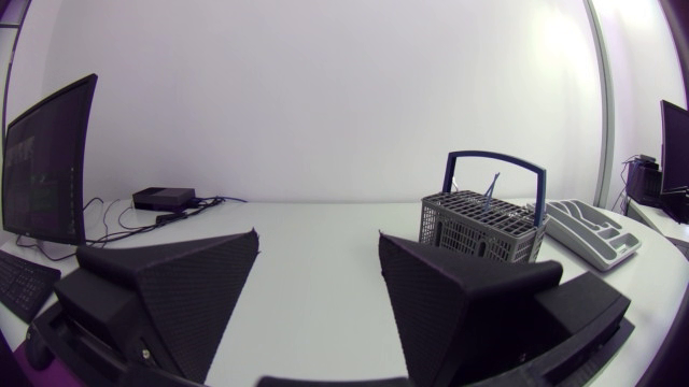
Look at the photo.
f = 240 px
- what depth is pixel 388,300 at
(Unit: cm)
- The camera is 33.0 centimeters from pixel 388,300.
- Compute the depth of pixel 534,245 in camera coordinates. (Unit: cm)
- The camera is 26.7 centimeters from pixel 534,245.
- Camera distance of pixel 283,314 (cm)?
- 30.0 centimeters, roughly.
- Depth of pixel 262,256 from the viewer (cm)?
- Around 46.3 centimeters.
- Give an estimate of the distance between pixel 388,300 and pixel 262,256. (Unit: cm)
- Straight line: 26.6 centimeters.
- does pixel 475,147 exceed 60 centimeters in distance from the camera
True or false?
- True.
